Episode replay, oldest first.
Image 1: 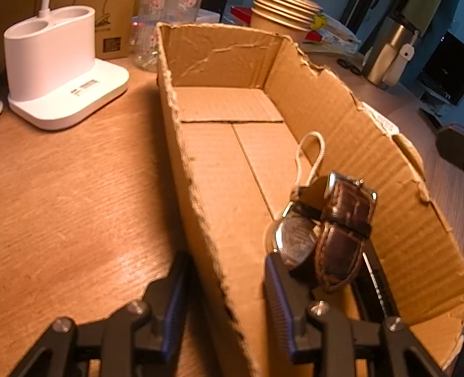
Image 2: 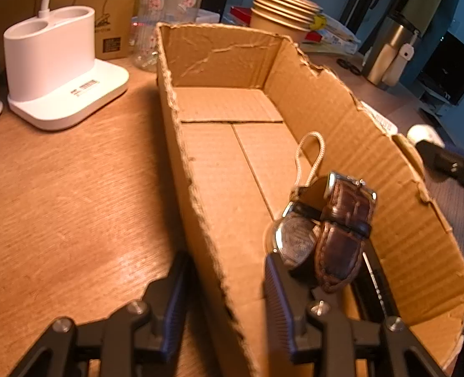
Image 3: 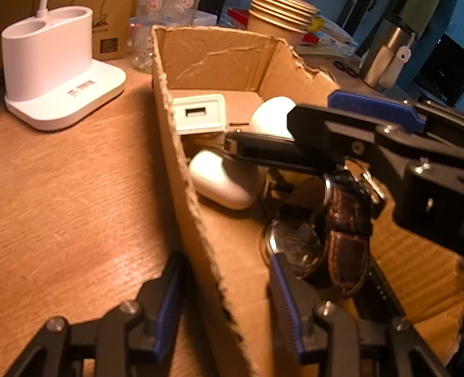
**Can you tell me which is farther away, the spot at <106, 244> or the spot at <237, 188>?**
The spot at <237, 188>.

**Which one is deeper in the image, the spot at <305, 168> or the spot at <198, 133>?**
The spot at <198, 133>.

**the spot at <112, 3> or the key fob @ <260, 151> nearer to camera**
The key fob @ <260, 151>.

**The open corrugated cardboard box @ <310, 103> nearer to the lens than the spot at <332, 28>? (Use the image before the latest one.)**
Yes.

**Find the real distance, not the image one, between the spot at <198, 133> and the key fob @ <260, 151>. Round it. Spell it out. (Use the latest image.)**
Four centimetres.

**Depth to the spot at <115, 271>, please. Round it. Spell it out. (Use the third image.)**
Twelve centimetres.

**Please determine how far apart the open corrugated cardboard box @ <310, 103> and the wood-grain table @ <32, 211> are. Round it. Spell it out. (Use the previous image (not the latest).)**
Twenty-two centimetres.

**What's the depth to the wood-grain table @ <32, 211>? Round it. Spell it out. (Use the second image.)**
Twelve centimetres.

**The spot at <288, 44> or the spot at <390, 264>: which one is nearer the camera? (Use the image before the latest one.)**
The spot at <390, 264>.

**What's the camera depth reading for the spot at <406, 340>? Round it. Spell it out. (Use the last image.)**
Five centimetres.

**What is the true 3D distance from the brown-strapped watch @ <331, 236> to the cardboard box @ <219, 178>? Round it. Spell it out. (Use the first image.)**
Ten centimetres.

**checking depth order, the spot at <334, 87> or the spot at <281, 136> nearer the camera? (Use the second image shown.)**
The spot at <334, 87>.

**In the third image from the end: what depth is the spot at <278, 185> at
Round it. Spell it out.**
Eighteen centimetres.

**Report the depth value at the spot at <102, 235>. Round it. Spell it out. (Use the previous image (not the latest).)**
Twelve centimetres.

